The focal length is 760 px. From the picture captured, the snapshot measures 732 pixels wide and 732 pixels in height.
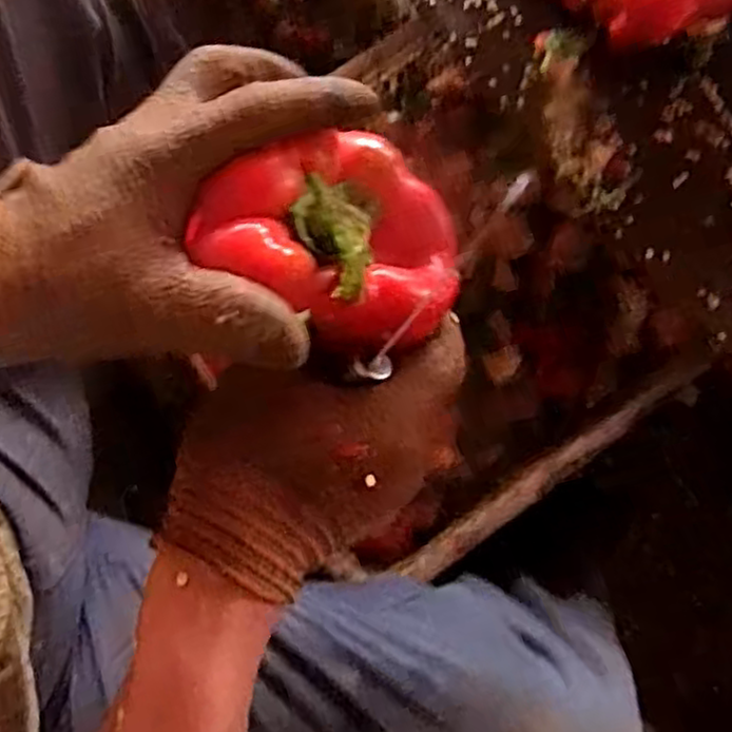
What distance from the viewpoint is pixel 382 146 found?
0.30 metres

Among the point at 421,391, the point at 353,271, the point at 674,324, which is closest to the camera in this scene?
the point at 353,271

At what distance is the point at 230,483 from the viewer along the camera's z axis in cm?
27.5

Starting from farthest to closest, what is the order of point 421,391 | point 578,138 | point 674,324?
point 674,324 > point 578,138 > point 421,391

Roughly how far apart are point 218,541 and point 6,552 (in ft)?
0.52

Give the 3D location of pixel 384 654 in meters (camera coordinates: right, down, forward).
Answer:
(0.008, 0.140, 0.400)

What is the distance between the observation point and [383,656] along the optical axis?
39.8cm

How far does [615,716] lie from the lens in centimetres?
39.2

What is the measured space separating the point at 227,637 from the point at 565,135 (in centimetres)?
38.9

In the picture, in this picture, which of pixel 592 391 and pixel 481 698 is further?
pixel 592 391

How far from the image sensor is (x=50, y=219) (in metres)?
0.26

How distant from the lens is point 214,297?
0.816 ft

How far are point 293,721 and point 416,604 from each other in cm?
9.2

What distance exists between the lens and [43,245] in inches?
9.97

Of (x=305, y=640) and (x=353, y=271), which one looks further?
(x=305, y=640)

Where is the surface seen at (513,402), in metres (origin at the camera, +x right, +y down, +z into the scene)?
(0.118, 0.027, 0.634)

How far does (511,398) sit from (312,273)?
1.288ft

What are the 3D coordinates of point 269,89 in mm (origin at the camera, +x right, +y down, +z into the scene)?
(-36, -101, 267)

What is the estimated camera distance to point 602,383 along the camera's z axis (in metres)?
0.62

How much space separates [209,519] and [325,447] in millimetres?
48

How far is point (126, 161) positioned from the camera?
10.21 inches

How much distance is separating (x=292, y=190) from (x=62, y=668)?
280 millimetres
